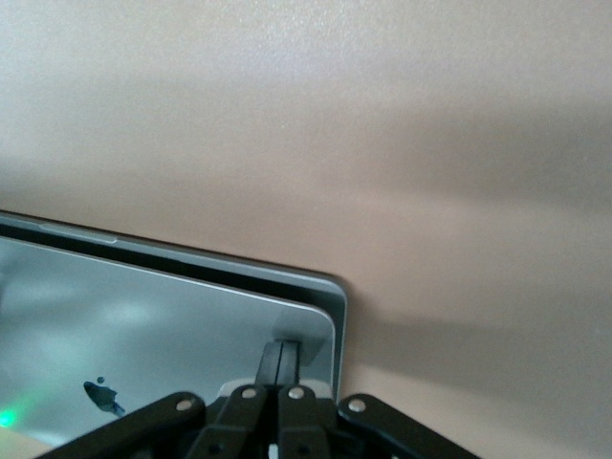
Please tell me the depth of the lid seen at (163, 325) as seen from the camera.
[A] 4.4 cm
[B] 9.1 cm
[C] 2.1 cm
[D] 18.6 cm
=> [D]
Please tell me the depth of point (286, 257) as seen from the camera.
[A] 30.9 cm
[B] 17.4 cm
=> [B]
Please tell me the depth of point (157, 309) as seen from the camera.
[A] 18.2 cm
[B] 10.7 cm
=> [A]
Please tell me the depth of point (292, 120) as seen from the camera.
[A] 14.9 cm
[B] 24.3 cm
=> [A]
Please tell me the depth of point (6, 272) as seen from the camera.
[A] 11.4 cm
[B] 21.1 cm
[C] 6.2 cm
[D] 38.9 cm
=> [B]
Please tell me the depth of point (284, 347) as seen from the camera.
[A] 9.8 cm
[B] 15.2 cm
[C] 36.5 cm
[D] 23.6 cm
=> [B]
